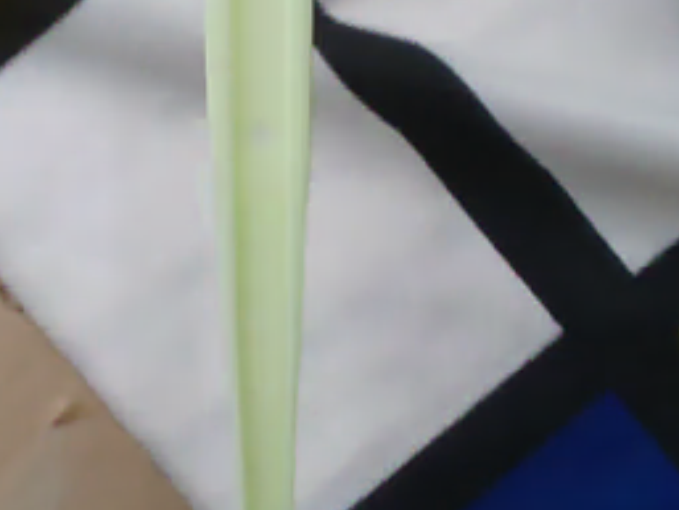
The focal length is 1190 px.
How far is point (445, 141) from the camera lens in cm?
34.7

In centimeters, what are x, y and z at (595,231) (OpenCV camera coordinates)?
(7.4, -0.7, 34.8)

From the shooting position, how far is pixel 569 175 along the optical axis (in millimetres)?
347

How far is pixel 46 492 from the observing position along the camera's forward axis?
1.055 ft

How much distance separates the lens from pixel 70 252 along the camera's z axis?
0.338 m

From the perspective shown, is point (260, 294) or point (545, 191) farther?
point (545, 191)

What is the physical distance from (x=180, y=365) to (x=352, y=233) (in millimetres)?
62

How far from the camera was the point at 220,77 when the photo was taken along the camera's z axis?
0.138 meters

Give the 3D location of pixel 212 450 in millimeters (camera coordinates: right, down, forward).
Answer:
(-35, 55, 332)

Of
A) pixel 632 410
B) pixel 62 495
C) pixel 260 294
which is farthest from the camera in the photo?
pixel 632 410

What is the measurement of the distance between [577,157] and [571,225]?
0.020 meters

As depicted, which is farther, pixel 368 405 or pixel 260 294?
pixel 368 405

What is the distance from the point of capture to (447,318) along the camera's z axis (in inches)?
13.55

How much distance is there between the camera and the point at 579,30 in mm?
356

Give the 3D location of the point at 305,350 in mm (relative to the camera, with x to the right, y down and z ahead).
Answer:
(-10, 27, 340)

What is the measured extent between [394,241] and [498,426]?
60 mm

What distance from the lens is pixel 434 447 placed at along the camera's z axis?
0.338 meters

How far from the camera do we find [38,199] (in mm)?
339

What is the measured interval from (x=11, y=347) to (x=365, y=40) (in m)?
0.134

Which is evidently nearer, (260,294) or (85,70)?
(260,294)

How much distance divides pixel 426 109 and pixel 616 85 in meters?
0.057

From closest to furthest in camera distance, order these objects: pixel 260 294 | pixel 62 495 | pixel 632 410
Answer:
1. pixel 260 294
2. pixel 62 495
3. pixel 632 410

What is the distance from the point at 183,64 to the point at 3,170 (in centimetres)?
6.0
